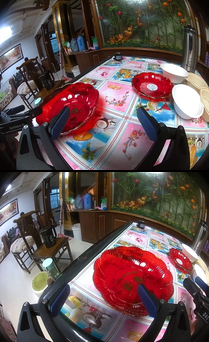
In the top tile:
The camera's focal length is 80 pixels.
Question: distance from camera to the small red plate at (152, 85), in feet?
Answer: 0.9 feet.

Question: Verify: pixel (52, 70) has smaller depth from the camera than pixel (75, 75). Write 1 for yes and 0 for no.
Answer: 0

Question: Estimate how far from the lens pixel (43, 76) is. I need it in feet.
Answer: 2.7 feet.

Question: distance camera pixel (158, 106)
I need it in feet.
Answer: 0.6 feet.

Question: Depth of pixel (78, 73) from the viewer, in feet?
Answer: 6.2 feet.

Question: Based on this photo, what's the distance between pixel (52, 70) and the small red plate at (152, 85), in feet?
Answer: 12.4 feet.

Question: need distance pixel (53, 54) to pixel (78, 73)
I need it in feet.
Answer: 7.5 feet.

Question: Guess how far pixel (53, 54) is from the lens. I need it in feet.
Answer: 9.7 feet.

